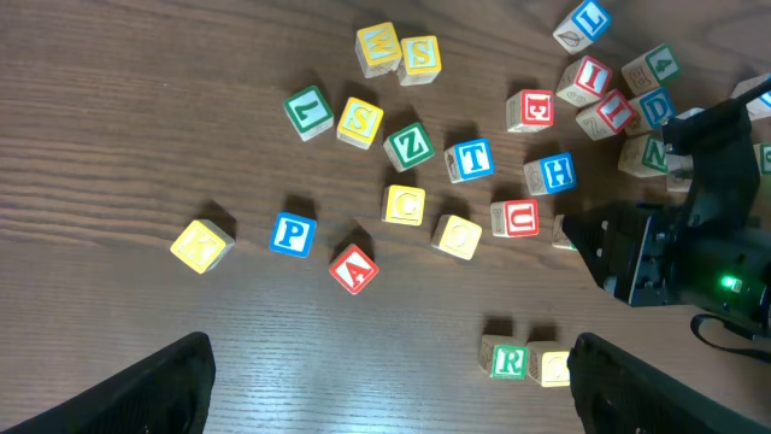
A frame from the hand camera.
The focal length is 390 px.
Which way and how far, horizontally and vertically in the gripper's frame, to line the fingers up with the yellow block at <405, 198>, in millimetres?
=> right: 14 mm and down: 54 mm
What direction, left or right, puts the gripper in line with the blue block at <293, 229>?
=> left
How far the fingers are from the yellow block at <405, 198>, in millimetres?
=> around 230 mm
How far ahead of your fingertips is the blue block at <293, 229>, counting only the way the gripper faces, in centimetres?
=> around 20 cm
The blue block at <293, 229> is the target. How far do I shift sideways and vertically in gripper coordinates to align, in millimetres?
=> left: 74 mm and down: 71 mm
